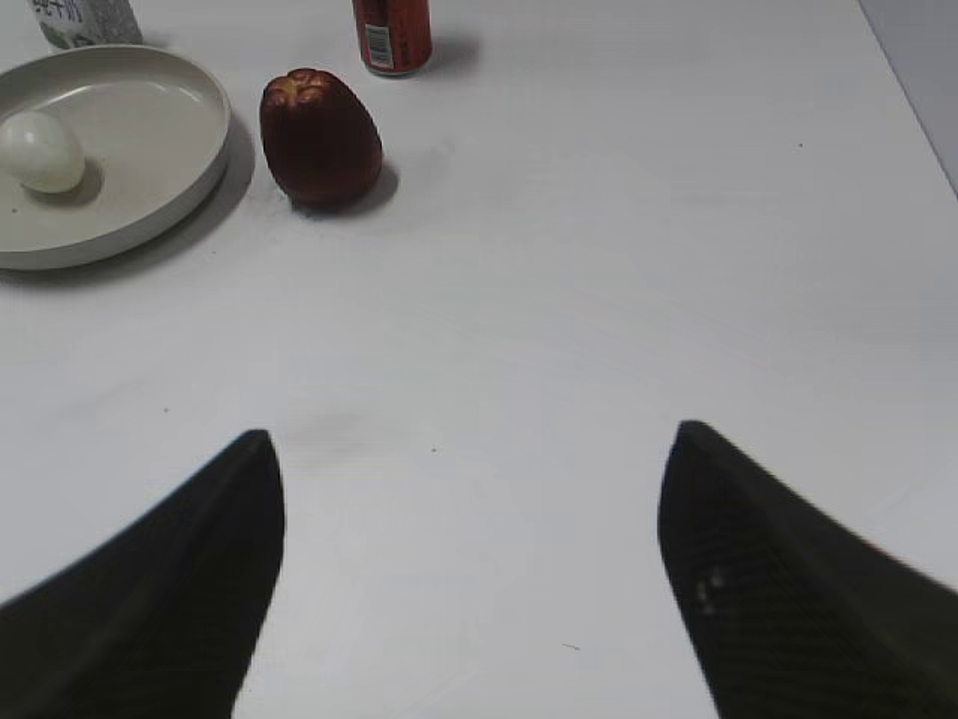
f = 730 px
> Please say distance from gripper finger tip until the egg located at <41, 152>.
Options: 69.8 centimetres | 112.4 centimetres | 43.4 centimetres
43.4 centimetres
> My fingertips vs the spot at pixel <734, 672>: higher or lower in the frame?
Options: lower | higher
higher
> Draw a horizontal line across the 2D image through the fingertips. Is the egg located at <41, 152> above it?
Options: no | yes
yes
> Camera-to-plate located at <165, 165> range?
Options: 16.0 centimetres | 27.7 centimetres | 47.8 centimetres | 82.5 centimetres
47.8 centimetres
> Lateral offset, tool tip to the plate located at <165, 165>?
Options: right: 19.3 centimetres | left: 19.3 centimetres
left: 19.3 centimetres
